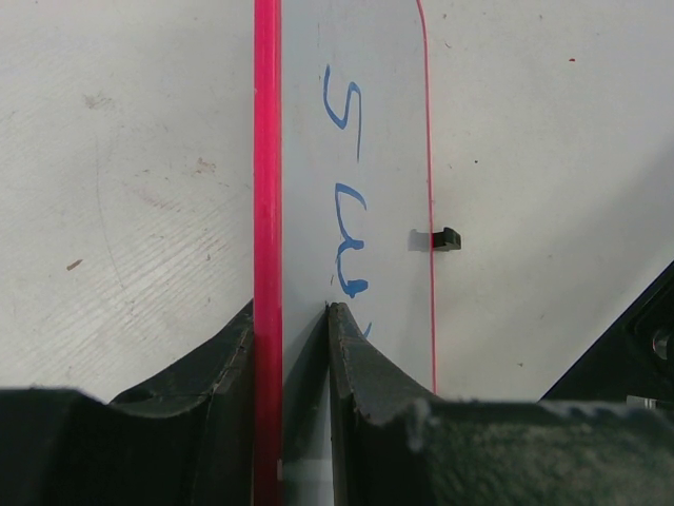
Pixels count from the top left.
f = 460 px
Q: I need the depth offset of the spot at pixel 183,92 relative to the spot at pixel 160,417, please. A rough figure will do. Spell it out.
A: Thirty-two centimetres.
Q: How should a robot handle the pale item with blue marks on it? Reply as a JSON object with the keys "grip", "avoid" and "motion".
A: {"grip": "hold it gently but firmly by its edges", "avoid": "rubbing the blue marks or knocking the small black piece on its side", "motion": "move slowly and keep it steady"}
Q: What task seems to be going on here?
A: The gripper seems to be gripping or moving a pale, flat-looking item with red edges over a white surface.
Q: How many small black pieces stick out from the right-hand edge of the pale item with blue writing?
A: One
